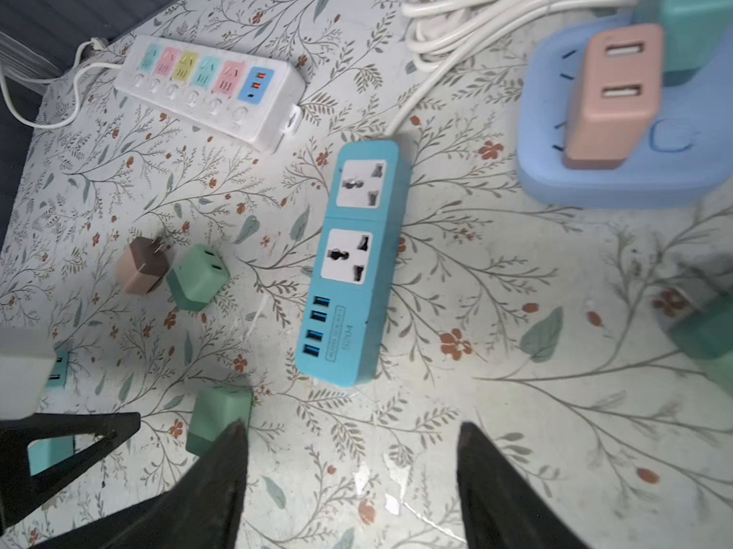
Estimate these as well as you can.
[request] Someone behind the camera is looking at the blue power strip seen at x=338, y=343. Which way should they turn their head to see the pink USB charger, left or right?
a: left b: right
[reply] b
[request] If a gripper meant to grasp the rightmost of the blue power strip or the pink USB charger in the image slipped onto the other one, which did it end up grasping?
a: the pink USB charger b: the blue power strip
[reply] b
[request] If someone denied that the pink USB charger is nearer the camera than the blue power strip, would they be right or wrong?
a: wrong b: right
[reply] a
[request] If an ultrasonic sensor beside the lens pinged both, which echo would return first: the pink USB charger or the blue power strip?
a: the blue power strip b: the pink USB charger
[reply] b
